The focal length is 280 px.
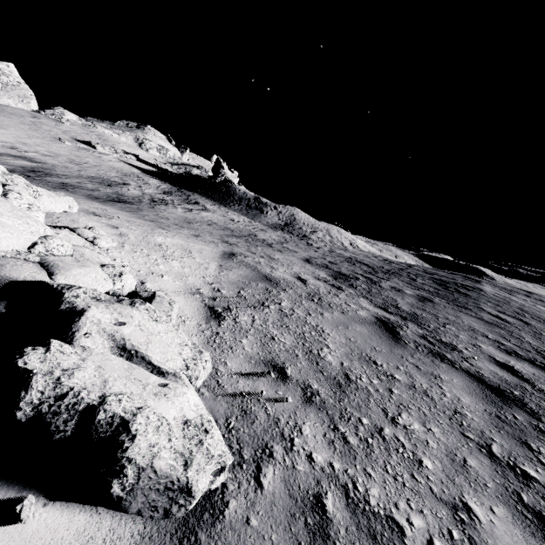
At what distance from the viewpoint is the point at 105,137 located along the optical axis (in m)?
40.2

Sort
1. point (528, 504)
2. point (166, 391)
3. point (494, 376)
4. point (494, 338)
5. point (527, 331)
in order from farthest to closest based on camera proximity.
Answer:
point (527, 331)
point (494, 338)
point (494, 376)
point (528, 504)
point (166, 391)

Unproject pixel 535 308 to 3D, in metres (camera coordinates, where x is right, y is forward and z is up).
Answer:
(10.35, 10.96, -1.40)

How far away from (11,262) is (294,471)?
9.05 ft

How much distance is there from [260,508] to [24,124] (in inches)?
1585

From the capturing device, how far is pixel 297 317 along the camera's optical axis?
4.45 meters

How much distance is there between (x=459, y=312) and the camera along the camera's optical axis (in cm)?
743

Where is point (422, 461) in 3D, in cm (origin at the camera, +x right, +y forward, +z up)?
(124, 231, -156)

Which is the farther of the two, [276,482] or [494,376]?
[494,376]

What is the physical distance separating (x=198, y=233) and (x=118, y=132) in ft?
152

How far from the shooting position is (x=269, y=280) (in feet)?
19.5

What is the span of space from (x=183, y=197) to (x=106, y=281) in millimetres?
25344

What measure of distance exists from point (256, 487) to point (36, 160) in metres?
25.9

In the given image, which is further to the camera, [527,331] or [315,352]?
[527,331]

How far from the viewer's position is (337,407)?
2.68 meters

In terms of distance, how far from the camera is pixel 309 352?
352cm

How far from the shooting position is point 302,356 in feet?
11.2

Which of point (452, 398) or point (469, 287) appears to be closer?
point (452, 398)

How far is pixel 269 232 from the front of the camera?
19.9m

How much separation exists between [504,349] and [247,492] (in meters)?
5.92

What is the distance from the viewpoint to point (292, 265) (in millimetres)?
8474

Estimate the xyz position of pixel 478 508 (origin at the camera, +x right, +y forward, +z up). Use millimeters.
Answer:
(1485, 2025, -1705)

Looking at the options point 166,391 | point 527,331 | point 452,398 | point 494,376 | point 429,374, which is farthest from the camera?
point 527,331
